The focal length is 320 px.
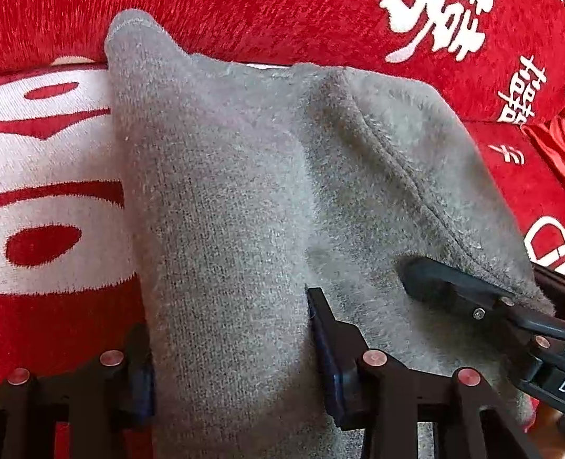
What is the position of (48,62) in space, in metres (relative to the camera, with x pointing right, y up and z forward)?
(-0.178, 0.130, 0.177)

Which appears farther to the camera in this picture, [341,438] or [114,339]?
[114,339]

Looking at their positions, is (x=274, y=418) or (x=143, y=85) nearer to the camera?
(x=274, y=418)

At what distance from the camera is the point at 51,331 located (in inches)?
4.66

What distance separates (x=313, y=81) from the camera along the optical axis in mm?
195

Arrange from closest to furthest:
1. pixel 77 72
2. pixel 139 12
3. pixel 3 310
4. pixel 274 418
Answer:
pixel 274 418 → pixel 3 310 → pixel 139 12 → pixel 77 72

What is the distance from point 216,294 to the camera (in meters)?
0.087

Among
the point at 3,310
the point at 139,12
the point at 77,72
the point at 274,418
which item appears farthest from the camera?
the point at 77,72

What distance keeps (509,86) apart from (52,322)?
0.625m

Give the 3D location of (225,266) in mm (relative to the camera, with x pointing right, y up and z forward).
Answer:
(-16, -11, 92)

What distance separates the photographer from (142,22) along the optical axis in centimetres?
15.1

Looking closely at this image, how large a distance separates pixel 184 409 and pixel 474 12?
42.4 cm

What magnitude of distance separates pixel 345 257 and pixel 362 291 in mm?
16

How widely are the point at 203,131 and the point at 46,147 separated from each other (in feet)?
0.424

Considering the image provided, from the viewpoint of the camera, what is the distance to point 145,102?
0.113 meters

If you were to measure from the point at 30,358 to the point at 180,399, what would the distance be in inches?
3.91

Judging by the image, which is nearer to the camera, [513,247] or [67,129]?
[513,247]

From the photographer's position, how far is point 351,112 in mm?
163

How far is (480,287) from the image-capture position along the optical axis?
0.113m

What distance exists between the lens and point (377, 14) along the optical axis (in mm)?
228

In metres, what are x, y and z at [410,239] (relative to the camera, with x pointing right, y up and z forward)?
(0.059, -0.005, 0.140)

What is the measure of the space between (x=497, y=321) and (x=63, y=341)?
18.5 centimetres

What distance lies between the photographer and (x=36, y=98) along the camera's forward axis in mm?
176
